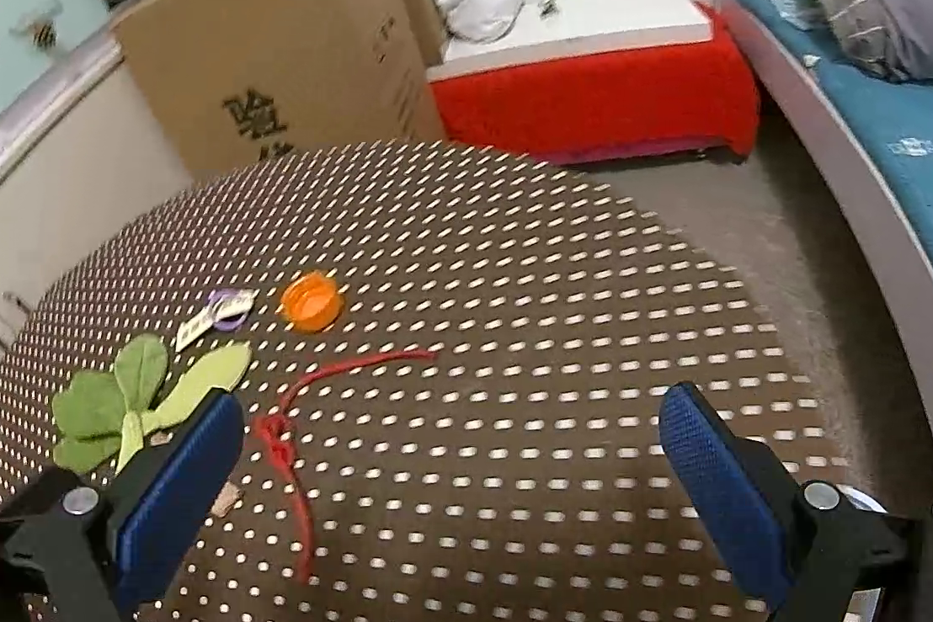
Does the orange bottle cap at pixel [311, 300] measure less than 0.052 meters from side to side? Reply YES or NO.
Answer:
YES
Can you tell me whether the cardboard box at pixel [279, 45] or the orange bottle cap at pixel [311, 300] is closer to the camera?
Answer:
the orange bottle cap
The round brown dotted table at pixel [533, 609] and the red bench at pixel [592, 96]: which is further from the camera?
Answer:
the red bench
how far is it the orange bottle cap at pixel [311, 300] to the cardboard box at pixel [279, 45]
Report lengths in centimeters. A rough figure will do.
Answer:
66 centimeters
